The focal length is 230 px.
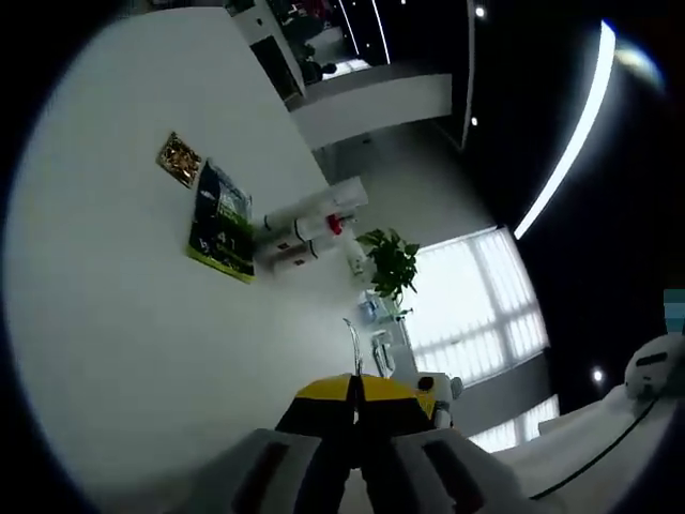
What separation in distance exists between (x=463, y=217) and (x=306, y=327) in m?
2.78

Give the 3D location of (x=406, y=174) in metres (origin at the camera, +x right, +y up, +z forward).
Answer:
(0.761, 1.377, 2.943)

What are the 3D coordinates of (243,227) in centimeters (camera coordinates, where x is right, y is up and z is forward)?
(-16.2, 6.5, 30.5)

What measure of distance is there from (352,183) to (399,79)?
265.5cm

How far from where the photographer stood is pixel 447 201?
2713mm

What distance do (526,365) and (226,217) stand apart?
3043 mm

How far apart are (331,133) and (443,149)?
69.84 inches

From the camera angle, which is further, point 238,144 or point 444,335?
point 444,335

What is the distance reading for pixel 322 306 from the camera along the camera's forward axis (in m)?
0.56

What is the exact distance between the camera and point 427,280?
2.55 metres

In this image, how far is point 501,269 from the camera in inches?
92.78

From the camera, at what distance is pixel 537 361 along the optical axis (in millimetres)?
1898

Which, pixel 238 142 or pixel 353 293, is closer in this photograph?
pixel 238 142

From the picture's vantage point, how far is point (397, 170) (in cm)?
298.5

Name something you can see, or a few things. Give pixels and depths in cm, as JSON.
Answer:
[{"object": "potted plant", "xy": [392, 263], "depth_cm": 114.3}, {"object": "small gold sachet", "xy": [178, 159], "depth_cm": 18.3}, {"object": "green-and-black packet", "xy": [223, 225], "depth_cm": 25.7}]

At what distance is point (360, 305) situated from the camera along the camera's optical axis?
1.07 m

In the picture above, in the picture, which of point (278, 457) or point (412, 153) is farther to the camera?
point (412, 153)

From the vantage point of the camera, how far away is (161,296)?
0.469 ft
